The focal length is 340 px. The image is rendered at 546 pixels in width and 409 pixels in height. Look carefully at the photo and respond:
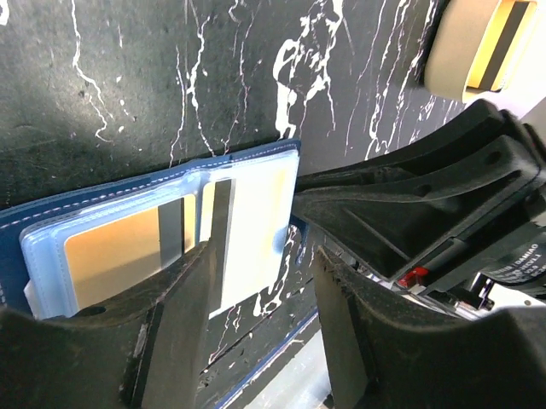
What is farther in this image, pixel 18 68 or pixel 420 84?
pixel 420 84

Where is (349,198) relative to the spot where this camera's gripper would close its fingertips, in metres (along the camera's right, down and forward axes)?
(0.048, -0.024, 0.039)

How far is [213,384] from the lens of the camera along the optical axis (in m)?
0.27

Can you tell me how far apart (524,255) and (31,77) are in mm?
225

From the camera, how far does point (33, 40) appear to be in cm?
8.8

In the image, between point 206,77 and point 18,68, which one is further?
point 206,77

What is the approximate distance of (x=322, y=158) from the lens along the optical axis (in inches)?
9.58

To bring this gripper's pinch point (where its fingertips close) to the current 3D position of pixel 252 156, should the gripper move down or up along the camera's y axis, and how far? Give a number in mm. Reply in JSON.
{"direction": "up", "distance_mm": 44}

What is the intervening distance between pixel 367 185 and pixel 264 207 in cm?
5.9

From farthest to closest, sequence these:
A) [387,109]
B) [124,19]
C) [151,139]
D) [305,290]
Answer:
[305,290] → [387,109] → [151,139] → [124,19]

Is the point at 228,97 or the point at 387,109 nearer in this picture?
the point at 228,97

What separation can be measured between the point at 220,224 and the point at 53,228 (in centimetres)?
7.5

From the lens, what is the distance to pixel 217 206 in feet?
0.51

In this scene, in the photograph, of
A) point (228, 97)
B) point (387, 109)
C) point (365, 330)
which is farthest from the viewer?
point (387, 109)

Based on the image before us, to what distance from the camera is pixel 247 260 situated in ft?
0.64

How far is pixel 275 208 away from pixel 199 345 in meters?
0.09

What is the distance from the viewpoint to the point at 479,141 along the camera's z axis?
0.17 metres

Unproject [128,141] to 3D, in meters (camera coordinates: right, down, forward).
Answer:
(-0.050, -0.024, 0.121)

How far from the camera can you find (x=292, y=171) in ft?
0.61

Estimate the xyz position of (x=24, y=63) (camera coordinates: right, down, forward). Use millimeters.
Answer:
(-65, -38, 88)

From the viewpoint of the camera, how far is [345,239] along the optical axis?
20.9cm

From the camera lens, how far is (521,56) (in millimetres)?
384

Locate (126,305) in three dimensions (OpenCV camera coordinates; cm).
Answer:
(-3.3, 2.3, 7.9)

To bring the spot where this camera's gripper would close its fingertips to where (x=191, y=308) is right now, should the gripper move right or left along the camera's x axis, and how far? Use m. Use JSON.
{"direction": "left", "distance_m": 0.022}

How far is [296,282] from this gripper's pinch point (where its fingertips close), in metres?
0.17

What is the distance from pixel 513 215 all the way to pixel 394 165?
0.207ft

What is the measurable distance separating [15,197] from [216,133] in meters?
0.08
